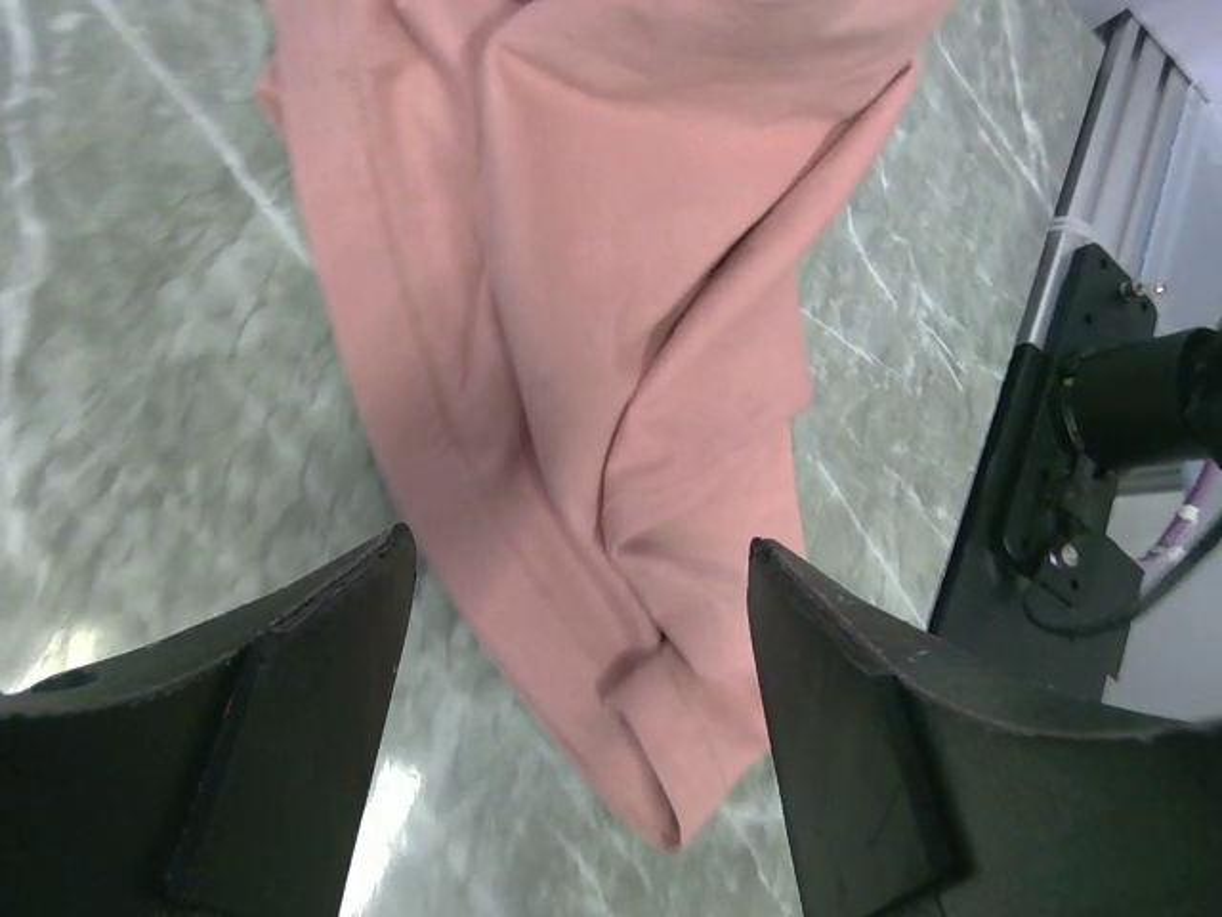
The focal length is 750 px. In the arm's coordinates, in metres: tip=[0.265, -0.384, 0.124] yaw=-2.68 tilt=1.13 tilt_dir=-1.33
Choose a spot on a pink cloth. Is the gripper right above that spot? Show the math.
Pink cloth: pixel (566, 199)
Going straight down, the gripper lands at: (449, 575)
Error right in the picture ≈ 0.019 m
Error up in the picture ≈ 0.115 m
Picture right, in the arm's axes = (cos(yaw), sin(yaw)) = (cos(-2.68), sin(-2.68)) = (-0.895, -0.445)
Picture up, in the arm's axes = (-sin(yaw), cos(yaw)) = (0.445, -0.895)
Move = error right * picture right + error up * picture up = 0.019 * (-0.895, -0.445) + 0.115 * (0.445, -0.895) = (0.034, -0.111) m
New position = tip + move = (0.265, -0.384) + (0.034, -0.111) = (0.299, -0.495) m
Length of the move = sqrt(0.034^2 + (-0.111)^2) = 0.116 m
Lined up (within 0.02 m)? 0.116 >= 0.02, so no
